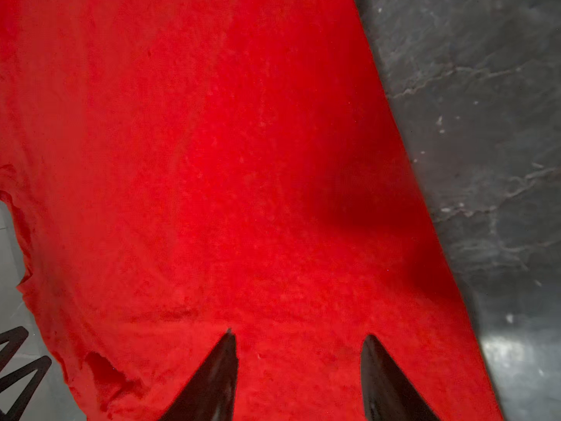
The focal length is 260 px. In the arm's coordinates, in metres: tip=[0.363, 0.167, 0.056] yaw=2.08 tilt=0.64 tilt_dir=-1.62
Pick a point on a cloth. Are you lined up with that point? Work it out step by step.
Cloth: at (201, 176)
Where the gripper would land if lowered vertically: (344, 292)
Error right in the image: about -0.101 m
Error up in the image: about 0.051 m
Image right, in the arm's axes = (cos(yaw), sin(yaw)) = (cos(2.08), sin(2.08)) = (-0.487, 0.873)
Image up, in the arm's axes = (-sin(yaw), cos(yaw)) = (-0.873, -0.487)
Move = error right * image right + error up * image up = -0.101 * (-0.487, 0.873) + 0.051 * (-0.873, -0.487) = (0.005, -0.113) m
New position = tip + move = (0.363, 0.167) + (0.005, -0.113) = (0.368, 0.054) m
Distance to move = sqrt(0.005^2 + (-0.113)^2) = 0.113 m
Lined up (within 0.02 m)? 0.113 >= 0.02, so no
